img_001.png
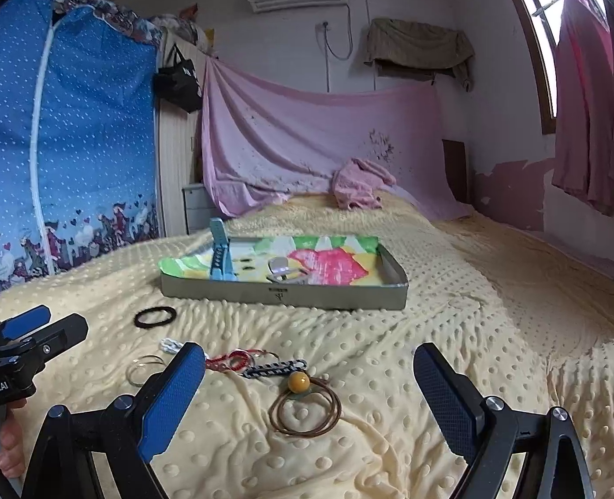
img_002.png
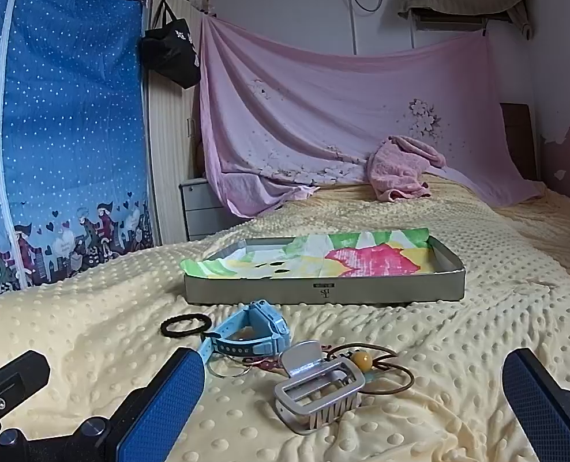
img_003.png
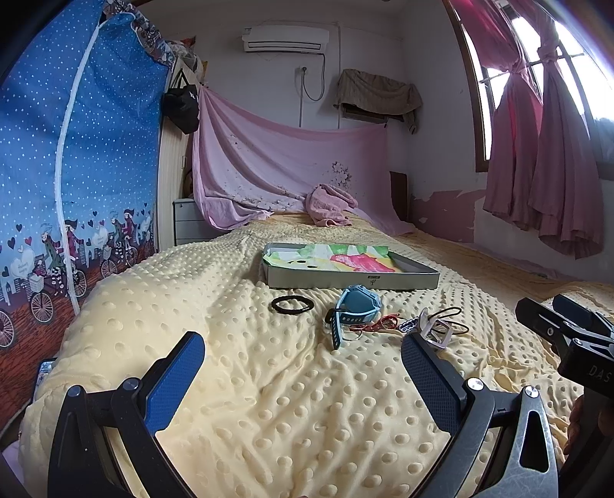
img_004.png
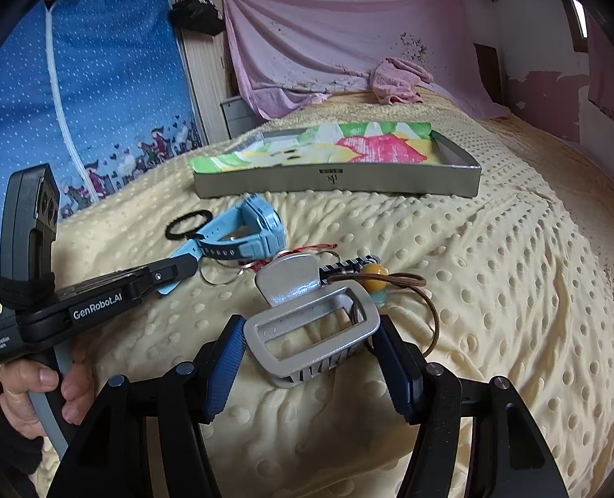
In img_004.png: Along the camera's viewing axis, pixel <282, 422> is 0.095 metres out.
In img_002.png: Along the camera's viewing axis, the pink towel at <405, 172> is 1.378 metres out.
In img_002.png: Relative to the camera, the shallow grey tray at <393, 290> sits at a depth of 0.374 metres.
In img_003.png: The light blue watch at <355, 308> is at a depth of 0.309 metres.
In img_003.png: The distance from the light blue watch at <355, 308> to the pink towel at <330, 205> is 1.243 metres.
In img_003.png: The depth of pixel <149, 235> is 1.029 metres.
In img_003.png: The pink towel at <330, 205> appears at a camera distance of 1.464 metres.
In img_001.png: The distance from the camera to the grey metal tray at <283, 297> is 0.329 metres.
